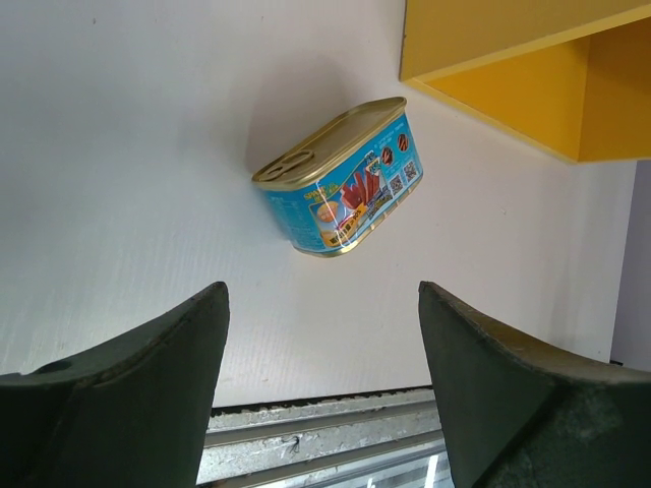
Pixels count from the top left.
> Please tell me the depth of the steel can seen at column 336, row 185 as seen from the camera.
Somewhere near 20.1 centimetres.
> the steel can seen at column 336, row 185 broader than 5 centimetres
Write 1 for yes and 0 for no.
1
